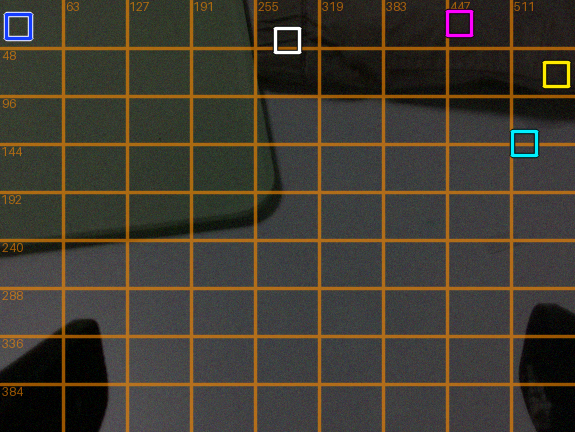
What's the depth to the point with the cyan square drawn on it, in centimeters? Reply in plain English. From where the picture was taken, the point with the cyan square drawn on it is about 43.8 centimetres away.
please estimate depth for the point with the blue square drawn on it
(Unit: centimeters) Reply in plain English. The z-distance from the camera to the point with the blue square drawn on it is 47.7 centimetres.
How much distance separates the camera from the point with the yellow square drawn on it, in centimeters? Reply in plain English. Looking through the camera, the point with the yellow square drawn on it is about 42.2 centimetres away.
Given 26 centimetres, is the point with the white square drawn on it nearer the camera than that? No
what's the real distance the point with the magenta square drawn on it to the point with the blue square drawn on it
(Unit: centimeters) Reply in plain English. From the point with the magenta square drawn on it to the point with the blue square drawn on it it is 36.9 centimetres.
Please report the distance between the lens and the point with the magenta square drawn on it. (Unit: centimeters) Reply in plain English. The point with the magenta square drawn on it sits 42.4 centimetres from the camera.
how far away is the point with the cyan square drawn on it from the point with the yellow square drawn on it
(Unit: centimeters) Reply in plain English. The actual distance between the point with the yellow square drawn on it and the point with the cyan square drawn on it is close to 5.6 centimetres.
